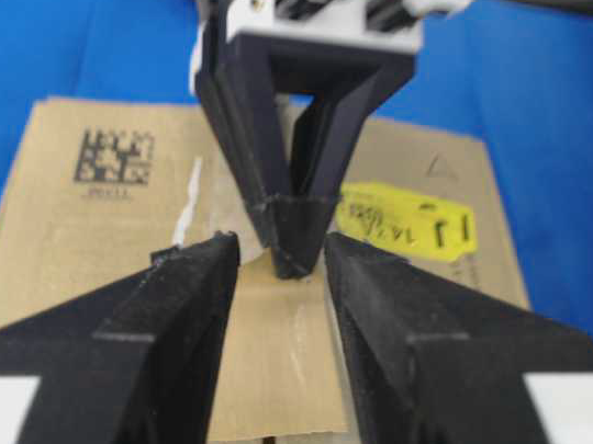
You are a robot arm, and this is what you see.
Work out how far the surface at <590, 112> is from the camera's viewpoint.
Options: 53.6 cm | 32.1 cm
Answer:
53.6 cm
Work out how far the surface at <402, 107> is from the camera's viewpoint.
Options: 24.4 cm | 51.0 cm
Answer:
51.0 cm
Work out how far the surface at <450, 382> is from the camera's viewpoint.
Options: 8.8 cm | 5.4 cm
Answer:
8.8 cm
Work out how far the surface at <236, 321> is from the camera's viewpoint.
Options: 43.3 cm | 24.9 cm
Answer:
24.9 cm
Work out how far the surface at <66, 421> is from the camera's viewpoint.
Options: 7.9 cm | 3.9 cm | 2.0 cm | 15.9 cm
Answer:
7.9 cm
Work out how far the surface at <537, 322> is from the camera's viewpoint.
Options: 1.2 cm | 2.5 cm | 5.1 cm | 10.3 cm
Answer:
10.3 cm
